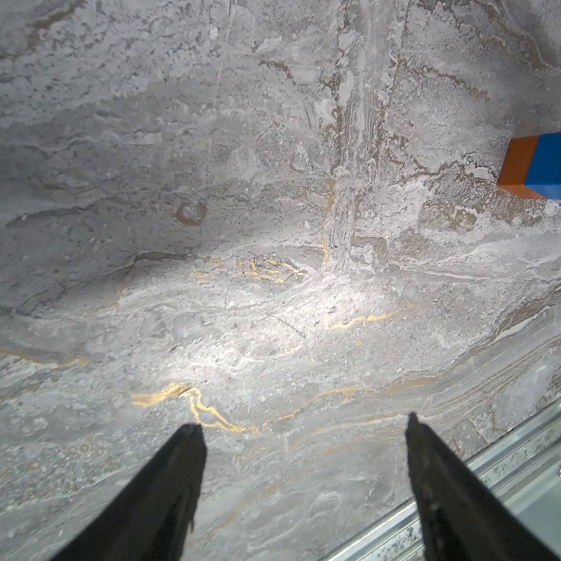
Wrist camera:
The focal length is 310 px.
hand-cam up/down offset from the tool axis to the blue brick @ (551, 178) (mm; positive means up): 47
hand-cam up/down offset from the tool axis to the orange brick @ (520, 150) (mm; use signs: + is up): 58
approach-axis distance from the gripper tips to the blue brick @ (551, 178) (mm): 127
the orange brick @ (520, 150) lateral side vs the fingertips: right
sideways move to the blue brick @ (551, 178) (mm; use signs: + is right): 147
forward distance from the fingertips along the tool axis to the orange brick @ (520, 150) (mm): 155
